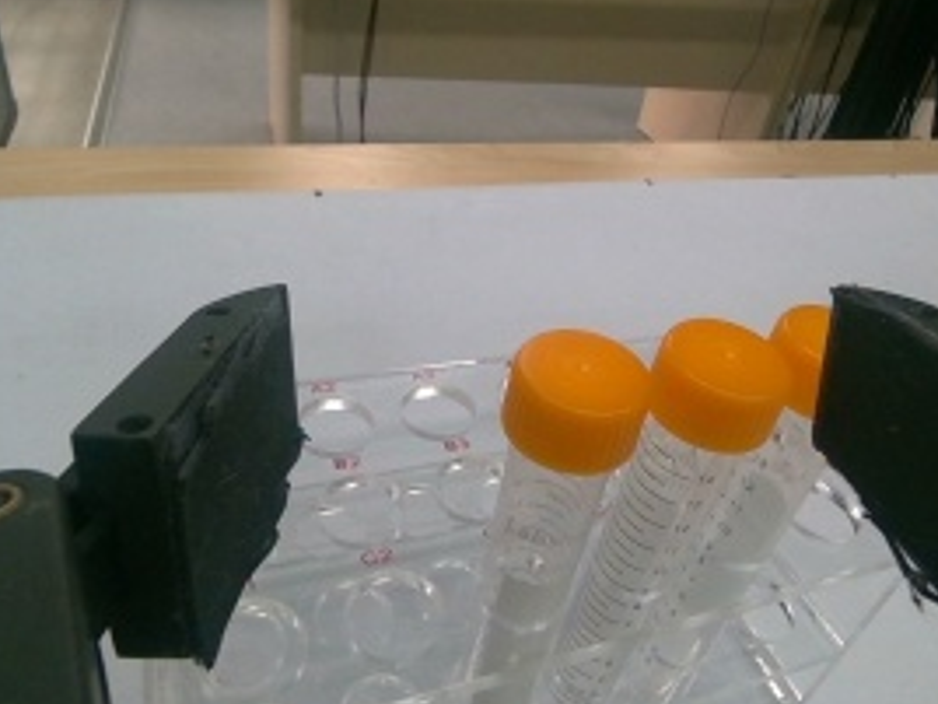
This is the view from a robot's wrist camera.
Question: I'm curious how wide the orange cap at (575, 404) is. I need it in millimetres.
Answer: About 19 millimetres.

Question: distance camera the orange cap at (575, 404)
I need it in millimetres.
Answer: Somewhere near 105 millimetres.

